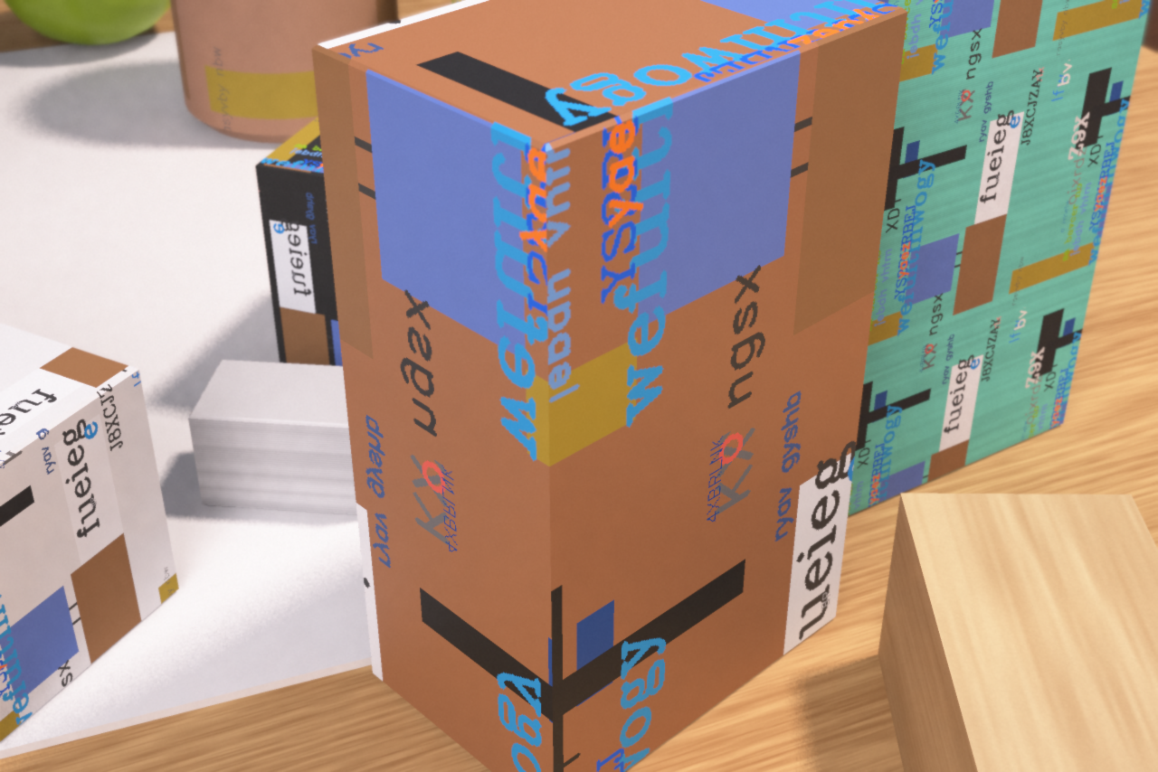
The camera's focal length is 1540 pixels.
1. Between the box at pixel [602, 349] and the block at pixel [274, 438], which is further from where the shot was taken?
the block
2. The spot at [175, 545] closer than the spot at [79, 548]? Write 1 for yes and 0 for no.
0
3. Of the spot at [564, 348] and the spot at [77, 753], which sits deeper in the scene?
the spot at [77, 753]
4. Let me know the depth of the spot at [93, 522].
~34.0 cm
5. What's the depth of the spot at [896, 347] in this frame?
~38.0 cm
